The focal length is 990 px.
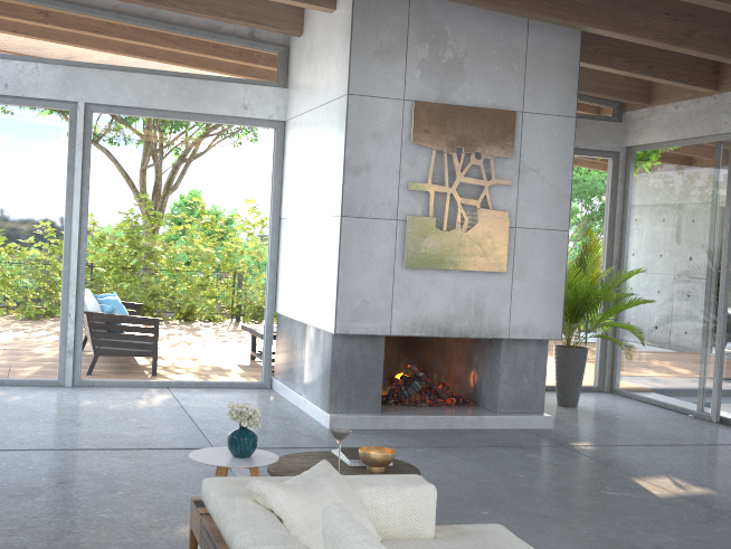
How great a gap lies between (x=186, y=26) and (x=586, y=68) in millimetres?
4080

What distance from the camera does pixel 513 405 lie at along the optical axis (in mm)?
8598

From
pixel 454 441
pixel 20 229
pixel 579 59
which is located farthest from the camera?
pixel 20 229

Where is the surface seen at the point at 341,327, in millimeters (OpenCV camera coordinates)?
(-194, 422, 7947)

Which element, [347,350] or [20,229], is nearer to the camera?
[347,350]

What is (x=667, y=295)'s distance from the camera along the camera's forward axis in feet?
33.6

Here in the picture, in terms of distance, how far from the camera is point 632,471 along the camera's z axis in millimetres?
7045

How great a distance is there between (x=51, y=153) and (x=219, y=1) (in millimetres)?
2111

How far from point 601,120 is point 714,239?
210 cm

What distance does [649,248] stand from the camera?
34.7 ft

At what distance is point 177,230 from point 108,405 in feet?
6.50

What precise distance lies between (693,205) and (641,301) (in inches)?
44.3

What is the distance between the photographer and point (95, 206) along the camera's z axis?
30.8 feet

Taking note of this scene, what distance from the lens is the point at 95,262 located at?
30.9ft

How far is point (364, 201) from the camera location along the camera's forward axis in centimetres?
796

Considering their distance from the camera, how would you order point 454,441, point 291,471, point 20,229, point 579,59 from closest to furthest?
1. point 291,471
2. point 454,441
3. point 579,59
4. point 20,229

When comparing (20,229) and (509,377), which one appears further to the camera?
(20,229)

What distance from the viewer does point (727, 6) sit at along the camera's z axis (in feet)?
22.5

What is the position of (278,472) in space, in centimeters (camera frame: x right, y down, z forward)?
(-39, 90, 450)

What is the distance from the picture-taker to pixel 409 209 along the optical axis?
8084 millimetres

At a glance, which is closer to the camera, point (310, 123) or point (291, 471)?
point (291, 471)

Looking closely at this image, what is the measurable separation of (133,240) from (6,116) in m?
1.62

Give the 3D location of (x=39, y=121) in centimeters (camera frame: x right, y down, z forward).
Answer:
(-304, -143, 920)
